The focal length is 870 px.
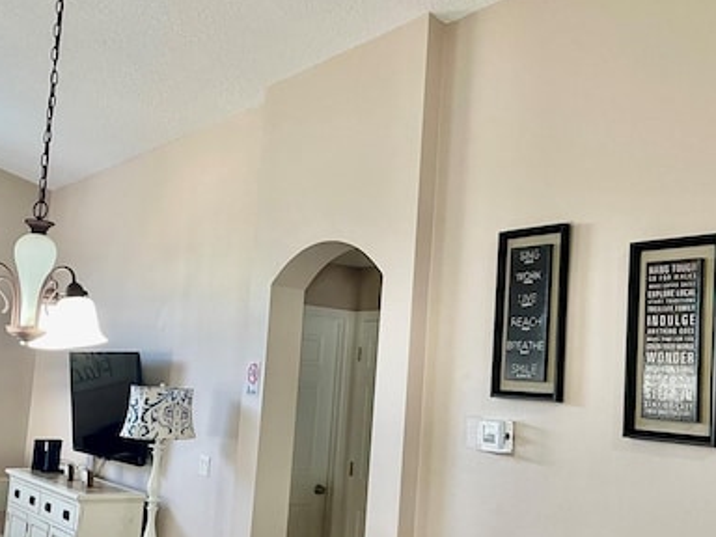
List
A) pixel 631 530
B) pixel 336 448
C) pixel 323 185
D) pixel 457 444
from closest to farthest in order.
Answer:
pixel 631 530 < pixel 457 444 < pixel 323 185 < pixel 336 448

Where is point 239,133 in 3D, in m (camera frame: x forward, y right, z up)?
(4.79, -0.64, 0.73)

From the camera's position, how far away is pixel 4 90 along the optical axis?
5.19 m

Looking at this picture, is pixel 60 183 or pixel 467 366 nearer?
pixel 467 366

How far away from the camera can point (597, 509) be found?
260 cm

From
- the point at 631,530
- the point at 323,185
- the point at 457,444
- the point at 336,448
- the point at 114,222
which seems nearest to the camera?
the point at 631,530

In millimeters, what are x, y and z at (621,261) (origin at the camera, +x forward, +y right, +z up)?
(2674, 816, 19)

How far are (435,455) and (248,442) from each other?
121 centimetres

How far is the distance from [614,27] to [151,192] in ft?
11.7

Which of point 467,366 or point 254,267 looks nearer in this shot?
point 467,366

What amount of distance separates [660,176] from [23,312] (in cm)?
184

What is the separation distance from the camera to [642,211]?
263 centimetres

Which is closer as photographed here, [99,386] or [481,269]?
[481,269]

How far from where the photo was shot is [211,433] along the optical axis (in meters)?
4.61

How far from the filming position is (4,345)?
700 cm

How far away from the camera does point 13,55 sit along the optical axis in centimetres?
464

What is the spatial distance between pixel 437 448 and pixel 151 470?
205 cm

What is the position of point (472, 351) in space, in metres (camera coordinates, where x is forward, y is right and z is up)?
(3.14, 0.42, -0.30)

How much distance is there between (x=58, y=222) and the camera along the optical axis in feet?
23.2

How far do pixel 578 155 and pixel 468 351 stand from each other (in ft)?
2.63

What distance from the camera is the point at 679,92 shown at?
258cm

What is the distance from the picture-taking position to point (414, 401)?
129 inches

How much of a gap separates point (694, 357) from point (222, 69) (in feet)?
8.97
